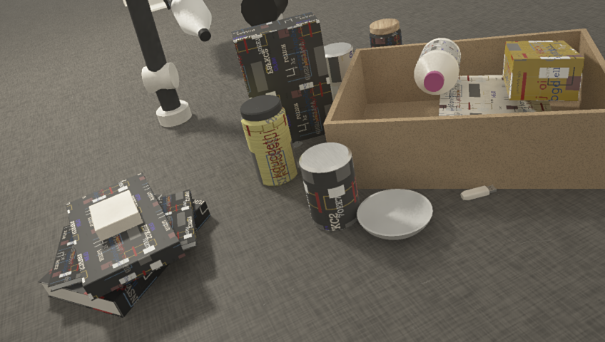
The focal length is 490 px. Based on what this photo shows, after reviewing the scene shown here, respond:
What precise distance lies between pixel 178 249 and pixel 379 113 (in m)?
0.503

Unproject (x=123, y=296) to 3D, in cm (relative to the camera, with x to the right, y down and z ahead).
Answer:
(-23.4, 16.4, 64.6)

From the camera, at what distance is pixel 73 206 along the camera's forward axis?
2.540 feet

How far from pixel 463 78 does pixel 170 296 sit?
0.615 metres

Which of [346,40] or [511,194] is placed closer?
[511,194]

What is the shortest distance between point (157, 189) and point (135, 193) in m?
0.129

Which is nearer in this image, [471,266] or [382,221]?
[471,266]

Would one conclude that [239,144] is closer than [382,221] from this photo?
No

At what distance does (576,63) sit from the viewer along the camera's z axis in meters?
0.674

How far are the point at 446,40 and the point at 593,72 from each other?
0.767 feet

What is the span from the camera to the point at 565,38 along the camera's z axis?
2.809 feet

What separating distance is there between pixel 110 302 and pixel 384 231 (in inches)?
14.81

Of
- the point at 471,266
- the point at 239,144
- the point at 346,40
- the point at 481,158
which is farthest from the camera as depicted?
the point at 346,40

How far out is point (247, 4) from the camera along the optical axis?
110.7 centimetres

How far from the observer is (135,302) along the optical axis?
666mm

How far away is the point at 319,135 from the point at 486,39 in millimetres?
349

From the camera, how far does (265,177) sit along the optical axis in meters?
0.826

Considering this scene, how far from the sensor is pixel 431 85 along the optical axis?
757mm

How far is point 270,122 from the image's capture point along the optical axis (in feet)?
2.522

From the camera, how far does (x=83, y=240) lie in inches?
27.30

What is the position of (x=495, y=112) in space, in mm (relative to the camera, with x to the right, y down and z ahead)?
(301, -91, 771)

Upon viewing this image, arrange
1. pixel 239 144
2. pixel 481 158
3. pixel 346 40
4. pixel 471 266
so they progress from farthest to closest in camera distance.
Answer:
pixel 346 40 > pixel 239 144 > pixel 481 158 > pixel 471 266

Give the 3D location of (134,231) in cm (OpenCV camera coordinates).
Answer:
(-23.4, 8.5, 68.7)
